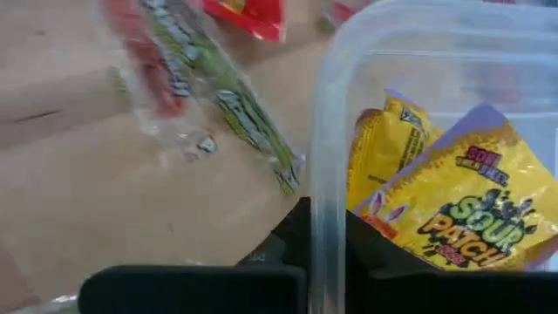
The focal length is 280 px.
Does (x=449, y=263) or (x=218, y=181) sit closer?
(x=449, y=263)

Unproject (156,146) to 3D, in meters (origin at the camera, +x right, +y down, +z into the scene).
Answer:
(-0.056, -0.006, 0.127)

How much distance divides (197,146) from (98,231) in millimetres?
54

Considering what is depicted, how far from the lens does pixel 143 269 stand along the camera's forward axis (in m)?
0.036

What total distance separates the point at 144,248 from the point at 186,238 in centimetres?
1.9

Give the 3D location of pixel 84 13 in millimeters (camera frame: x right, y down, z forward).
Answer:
(-78, -58, 110)

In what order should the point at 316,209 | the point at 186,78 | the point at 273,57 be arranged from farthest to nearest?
the point at 273,57
the point at 186,78
the point at 316,209

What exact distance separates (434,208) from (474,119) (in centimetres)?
4.3

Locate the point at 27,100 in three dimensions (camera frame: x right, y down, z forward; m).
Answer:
(-0.093, -0.021, 0.102)

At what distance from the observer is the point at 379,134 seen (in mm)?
119

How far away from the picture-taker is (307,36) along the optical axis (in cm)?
17.3

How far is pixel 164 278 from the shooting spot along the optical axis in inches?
1.40

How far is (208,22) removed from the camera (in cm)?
13.9

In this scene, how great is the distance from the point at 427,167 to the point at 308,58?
98mm

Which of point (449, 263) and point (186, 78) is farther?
point (186, 78)

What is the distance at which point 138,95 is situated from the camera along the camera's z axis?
0.122 meters

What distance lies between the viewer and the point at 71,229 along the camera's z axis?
0.360ft

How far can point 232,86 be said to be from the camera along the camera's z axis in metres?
0.147

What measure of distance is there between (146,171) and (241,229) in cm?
5.7

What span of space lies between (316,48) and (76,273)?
0.554 ft

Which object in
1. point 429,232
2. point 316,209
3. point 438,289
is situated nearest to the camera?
point 438,289

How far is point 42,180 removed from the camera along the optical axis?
10.4cm

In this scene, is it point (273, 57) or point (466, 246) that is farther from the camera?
point (273, 57)
